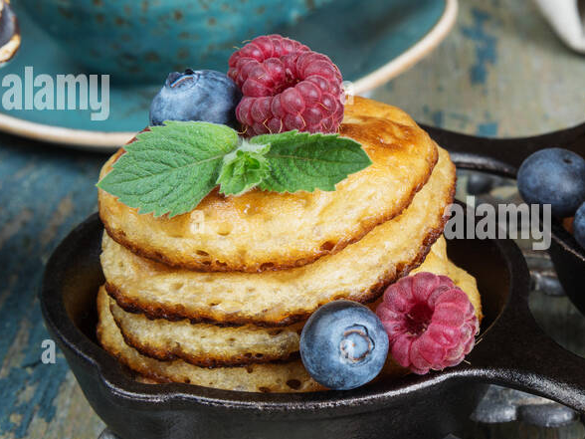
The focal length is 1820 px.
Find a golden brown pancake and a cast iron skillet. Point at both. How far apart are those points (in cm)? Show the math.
Golden brown pancake: at (246, 336), depth ≈ 34.8 cm
Cast iron skillet: at (397, 403), depth ≈ 33.7 cm
Gap across the image ≈ 3.2 cm
Depth gap = 34.8 - 33.7 = 1.1 cm
Distance = √(gap across the image² + depth gap²) = √(3.2² + 1.1²) = 3.4 cm
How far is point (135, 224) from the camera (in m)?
0.349
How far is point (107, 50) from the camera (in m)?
0.494
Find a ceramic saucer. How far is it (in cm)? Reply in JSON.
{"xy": [327, 30], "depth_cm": 53.8}
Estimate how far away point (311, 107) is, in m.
0.347
